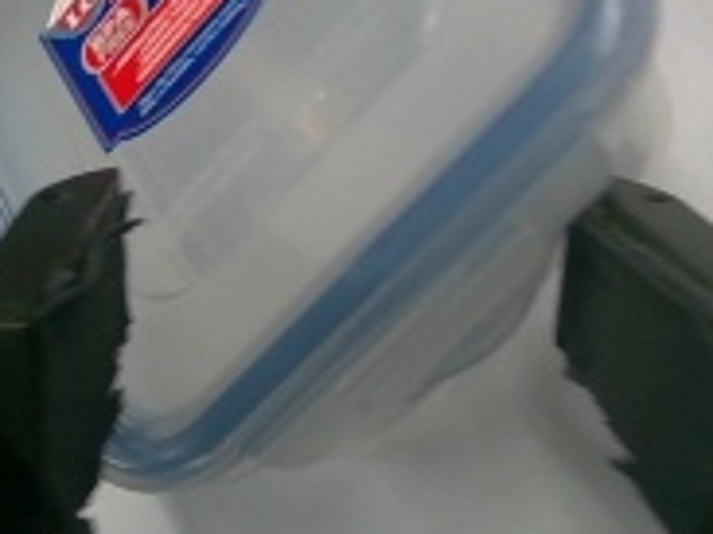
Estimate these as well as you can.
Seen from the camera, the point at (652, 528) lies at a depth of 12.6 cm.
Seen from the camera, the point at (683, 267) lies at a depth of 7.6 cm.
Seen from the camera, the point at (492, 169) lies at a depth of 7.8 cm.
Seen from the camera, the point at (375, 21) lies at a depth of 8.9 cm.
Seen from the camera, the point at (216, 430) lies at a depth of 8.8 cm.
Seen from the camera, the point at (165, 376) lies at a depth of 9.4 cm.
